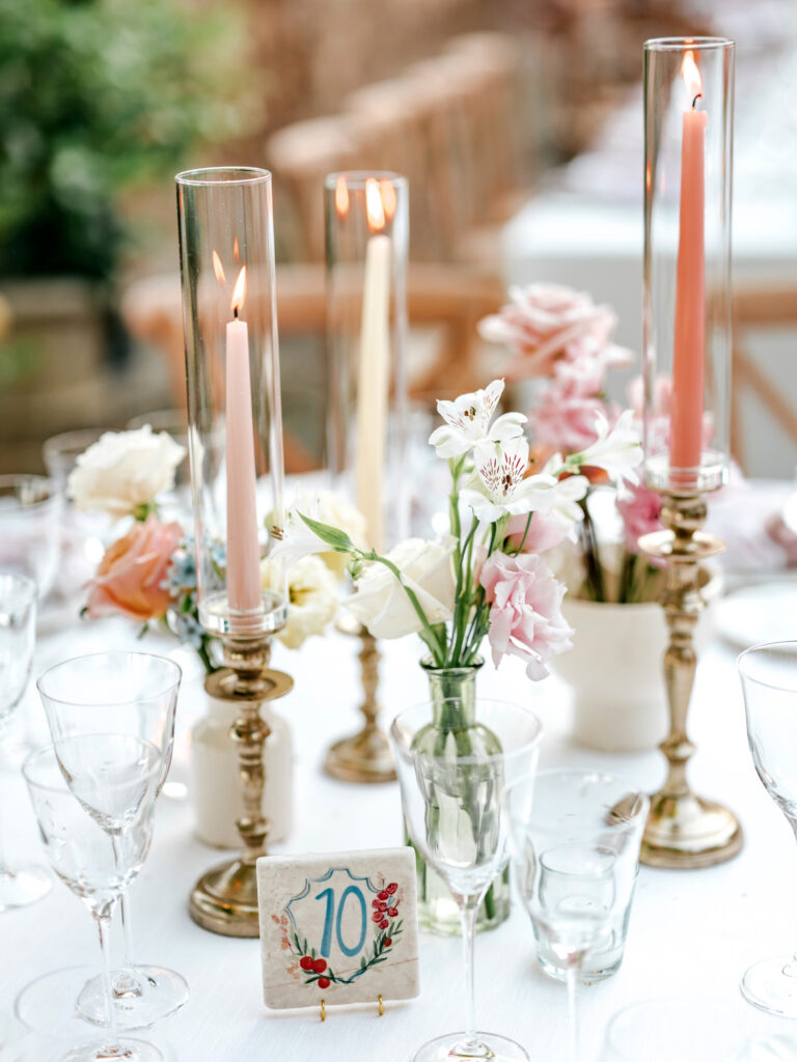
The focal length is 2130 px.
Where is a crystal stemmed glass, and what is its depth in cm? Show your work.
Position in the image: (145, 719)
Edge pixels: (111, 652), (139, 1025)
Apparent span = √((139 - 111)² + (1025 - 652)²) = 374 px
Physical span ≈ 22.7 cm
Distance = focal length × physical span / apparent span = 2130 × 22.7 / 374 = 129.3 cm
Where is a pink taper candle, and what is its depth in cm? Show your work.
Position in the image: (689, 297)
Edge pixels: (685, 484), (692, 54)
Apparent span = √((692 - 685)² + (484 - 54)²) = 430 px
Physical span ≈ 28.5 cm
Distance = focal length × physical span / apparent span = 2130 × 28.5 / 430 = 141.2 cm
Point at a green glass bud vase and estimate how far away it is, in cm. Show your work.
Position in the image: (460, 744)
Edge pixels: (454, 667), (456, 934)
Apparent span = √((456 - 454)² + (934 - 667)²) = 267 px
Physical span ≈ 16.5 cm
Distance = focal length × physical span / apparent span = 2130 × 16.5 / 267 = 131.6 cm
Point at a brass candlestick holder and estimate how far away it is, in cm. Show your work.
Position in the image: (681, 604)
Edge pixels: (675, 492), (684, 868)
Apparent span = √((684 - 675)² + (868 - 492)²) = 376 px
Physical span ≈ 25.5 cm
Distance = focal length × physical span / apparent span = 2130 × 25.5 / 376 = 144.5 cm
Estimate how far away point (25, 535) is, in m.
1.616
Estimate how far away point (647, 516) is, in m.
1.513
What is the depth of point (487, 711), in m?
1.306
